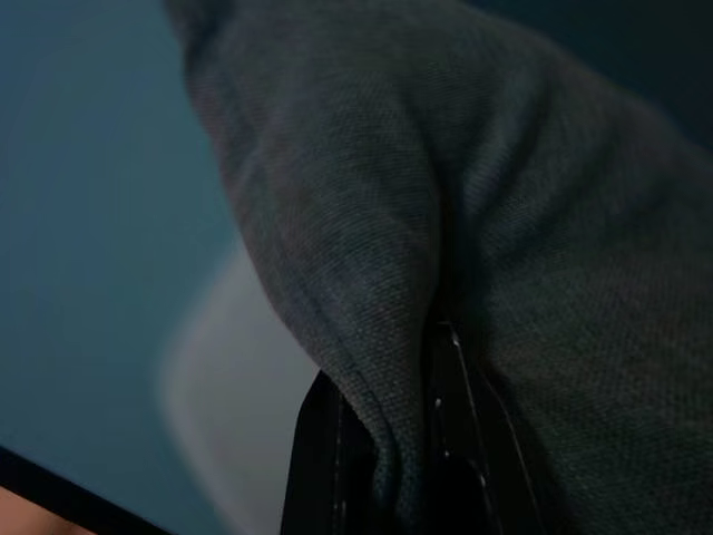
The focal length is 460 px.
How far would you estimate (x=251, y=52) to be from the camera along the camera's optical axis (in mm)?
122

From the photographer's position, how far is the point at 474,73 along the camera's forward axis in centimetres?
11.1

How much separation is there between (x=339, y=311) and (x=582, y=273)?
5.5 cm

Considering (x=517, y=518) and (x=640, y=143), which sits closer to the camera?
(x=517, y=518)

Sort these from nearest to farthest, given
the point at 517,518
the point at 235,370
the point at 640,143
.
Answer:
the point at 517,518 → the point at 640,143 → the point at 235,370

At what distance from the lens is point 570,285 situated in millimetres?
97

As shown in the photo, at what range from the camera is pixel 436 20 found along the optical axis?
117 millimetres

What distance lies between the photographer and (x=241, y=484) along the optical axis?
0.314 meters

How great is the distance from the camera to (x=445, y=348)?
0.080 meters

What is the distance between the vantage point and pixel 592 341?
0.089 meters

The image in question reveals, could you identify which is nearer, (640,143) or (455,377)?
(455,377)

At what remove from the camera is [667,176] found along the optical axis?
0.361 ft

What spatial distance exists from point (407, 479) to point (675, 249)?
3.08 inches

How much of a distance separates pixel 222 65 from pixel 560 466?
0.131 meters

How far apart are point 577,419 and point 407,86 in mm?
77

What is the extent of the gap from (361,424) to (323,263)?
0.092ft

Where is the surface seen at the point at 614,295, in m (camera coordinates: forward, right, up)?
(0.094, 0.052, -0.006)

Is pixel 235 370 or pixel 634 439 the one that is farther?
pixel 235 370

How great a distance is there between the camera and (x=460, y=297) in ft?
0.338

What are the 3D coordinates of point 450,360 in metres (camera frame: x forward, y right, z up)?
(0.077, 0.015, -0.016)

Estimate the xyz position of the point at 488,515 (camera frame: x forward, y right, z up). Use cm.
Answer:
(6.1, 1.7, -3.3)

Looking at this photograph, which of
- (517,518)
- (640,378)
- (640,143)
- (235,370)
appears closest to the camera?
(517,518)

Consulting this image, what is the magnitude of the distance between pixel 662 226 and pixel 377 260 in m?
0.071
